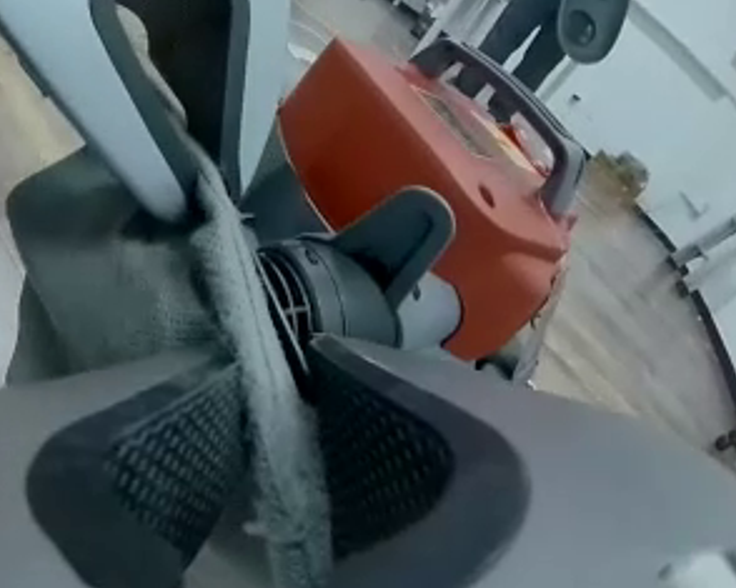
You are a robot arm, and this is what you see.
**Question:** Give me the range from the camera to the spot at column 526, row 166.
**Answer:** 279 mm

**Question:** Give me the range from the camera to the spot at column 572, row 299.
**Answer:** 1608 mm

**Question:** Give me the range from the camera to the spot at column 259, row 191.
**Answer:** 208 mm

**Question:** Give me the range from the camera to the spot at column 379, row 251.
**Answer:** 152 mm

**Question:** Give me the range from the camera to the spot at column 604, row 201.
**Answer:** 3183 mm

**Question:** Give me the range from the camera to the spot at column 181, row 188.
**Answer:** 105 mm

